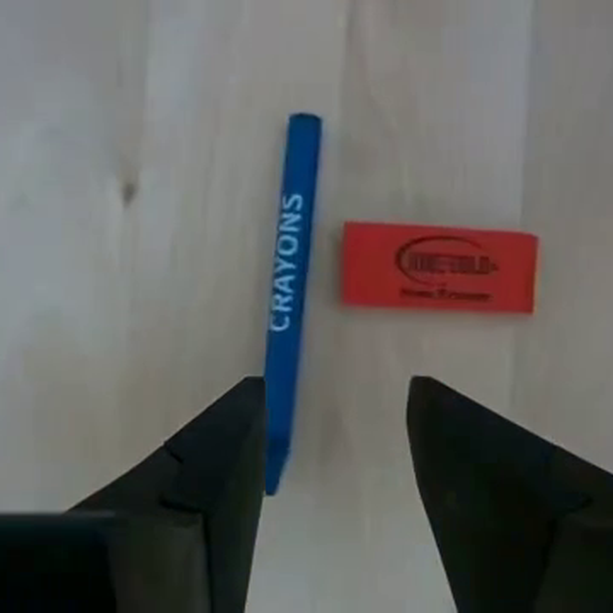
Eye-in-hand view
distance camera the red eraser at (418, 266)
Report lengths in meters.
0.130 m.
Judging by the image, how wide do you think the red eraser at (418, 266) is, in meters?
0.019 m.
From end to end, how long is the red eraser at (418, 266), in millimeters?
47 mm.
